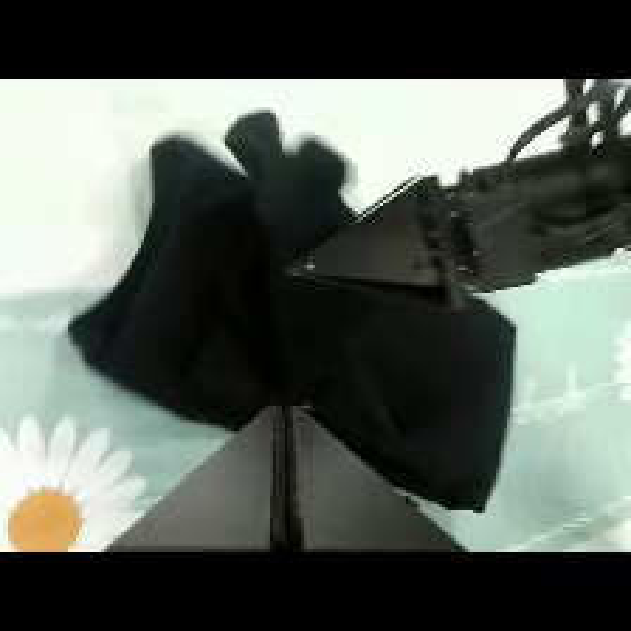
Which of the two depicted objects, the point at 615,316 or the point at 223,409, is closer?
the point at 223,409

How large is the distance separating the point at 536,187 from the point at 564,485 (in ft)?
1.264

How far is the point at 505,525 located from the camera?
56.3 cm

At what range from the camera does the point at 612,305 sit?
0.700m

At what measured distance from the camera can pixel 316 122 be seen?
20.73 inches

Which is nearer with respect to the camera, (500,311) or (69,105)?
(69,105)

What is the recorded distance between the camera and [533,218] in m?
0.319

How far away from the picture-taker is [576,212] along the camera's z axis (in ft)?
1.038

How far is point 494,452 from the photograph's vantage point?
1.804ft

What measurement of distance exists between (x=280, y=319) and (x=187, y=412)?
9.2 cm

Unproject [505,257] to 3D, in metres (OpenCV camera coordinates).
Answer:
(0.101, -0.033, 0.324)

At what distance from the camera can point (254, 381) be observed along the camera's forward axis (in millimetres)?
451

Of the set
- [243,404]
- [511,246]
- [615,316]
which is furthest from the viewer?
[615,316]

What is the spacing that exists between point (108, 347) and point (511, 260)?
233 millimetres

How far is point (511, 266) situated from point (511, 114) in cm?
39.7

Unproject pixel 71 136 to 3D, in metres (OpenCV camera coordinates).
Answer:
(-0.137, -0.117, 0.416)

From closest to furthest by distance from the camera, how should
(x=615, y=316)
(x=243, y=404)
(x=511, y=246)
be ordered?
(x=511, y=246), (x=243, y=404), (x=615, y=316)

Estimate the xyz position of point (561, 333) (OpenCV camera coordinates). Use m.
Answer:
(0.256, 0.007, 0.646)

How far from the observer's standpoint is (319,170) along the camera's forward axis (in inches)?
19.49

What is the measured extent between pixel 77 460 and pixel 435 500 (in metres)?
0.276

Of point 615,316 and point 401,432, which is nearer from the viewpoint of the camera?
point 401,432

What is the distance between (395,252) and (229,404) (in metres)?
0.165

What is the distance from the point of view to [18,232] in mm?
389
